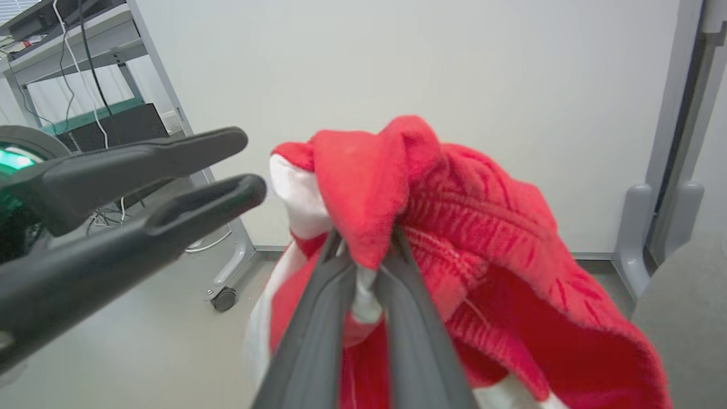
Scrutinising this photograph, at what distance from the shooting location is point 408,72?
0.556m

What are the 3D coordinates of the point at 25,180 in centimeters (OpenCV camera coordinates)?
(-10.6, -0.8, 9.3)

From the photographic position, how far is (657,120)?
1.568 feet

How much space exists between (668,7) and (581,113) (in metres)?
0.178

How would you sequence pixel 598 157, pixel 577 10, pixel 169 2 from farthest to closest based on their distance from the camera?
pixel 169 2
pixel 598 157
pixel 577 10

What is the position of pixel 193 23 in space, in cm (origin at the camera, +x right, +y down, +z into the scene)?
(-34.9, -37.3, 62.4)

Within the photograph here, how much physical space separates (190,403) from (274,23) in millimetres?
777

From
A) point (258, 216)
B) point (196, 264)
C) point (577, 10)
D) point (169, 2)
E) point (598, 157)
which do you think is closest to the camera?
point (577, 10)

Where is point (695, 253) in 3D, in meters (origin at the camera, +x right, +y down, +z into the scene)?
(0.357, 0.053, 0.308)

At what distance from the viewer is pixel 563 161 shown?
21.93 inches

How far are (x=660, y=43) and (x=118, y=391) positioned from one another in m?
1.235

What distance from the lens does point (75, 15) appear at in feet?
2.713

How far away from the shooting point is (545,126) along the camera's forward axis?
535 mm

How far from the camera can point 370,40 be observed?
1.789 ft

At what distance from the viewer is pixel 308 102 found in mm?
643

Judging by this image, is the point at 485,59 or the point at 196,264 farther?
the point at 196,264

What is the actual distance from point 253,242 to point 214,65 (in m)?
0.498

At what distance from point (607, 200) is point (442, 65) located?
1.335 ft

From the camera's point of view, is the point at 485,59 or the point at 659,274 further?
the point at 485,59

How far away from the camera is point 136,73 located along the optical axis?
1.839 m

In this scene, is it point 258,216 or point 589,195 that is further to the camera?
point 258,216

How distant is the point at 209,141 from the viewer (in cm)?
11.3

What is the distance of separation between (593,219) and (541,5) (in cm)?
41.3
